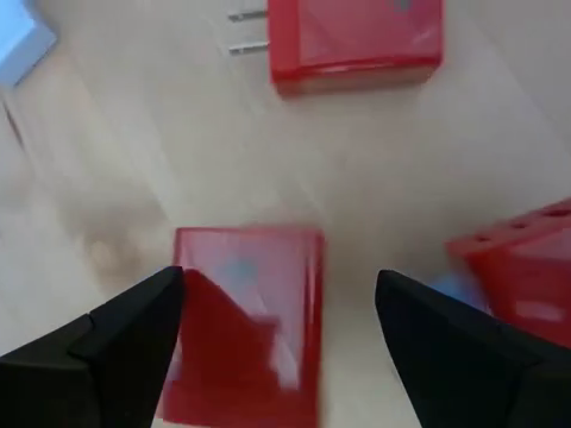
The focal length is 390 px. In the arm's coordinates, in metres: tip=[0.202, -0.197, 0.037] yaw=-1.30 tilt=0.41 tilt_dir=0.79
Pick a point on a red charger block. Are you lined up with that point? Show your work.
Red charger block: pixel (243, 375)
Where the gripper would land: (278, 284)
Offset right in the picture ≈ -0.010 m
Offset up in the picture ≈ -0.024 m
Picture right, in the arm's axes = (cos(yaw), sin(yaw)) = (cos(-1.30), sin(-1.30)) = (0.267, -0.964)
Picture up, in the arm's axes = (-sin(yaw), cos(yaw)) = (0.964, 0.267)
Move = offset right * picture right + offset up * picture up = -0.010 * (0.267, -0.964) + (-0.024) * (0.964, 0.267) = (-0.026, 0.003) m
New position = tip + move = (0.202, -0.197) + (-0.026, 0.003) = (0.176, -0.194) m
Distance to move = sqrt((-0.026)^2 + 0.003^2) = 0.026 m
Lined up (within 0.02 m)? 0.026 >= 0.02, so no
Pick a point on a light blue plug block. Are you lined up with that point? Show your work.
Light blue plug block: pixel (5, 36)
Where the gripper would land: (278, 284)
Offset right in the picture ≈ -0.123 m
Offset up in the picture ≈ 0.099 m
Picture right, in the arm's axes = (cos(yaw), sin(yaw)) = (cos(-1.30), sin(-1.30)) = (0.267, -0.964)
Picture up, in the arm's axes = (-sin(yaw), cos(yaw)) = (0.964, 0.267)
Move = offset right * picture right + offset up * picture up = -0.123 * (0.267, -0.964) + 0.099 * (0.964, 0.267) = (0.063, 0.145) m
New position = tip + move = (0.202, -0.197) + (0.063, 0.145) = (0.265, -0.052) m
Distance to move = sqrt(0.063^2 + 0.145^2) = 0.158 m
Lined up (within 0.02 m)? 0.158 >= 0.02, so no
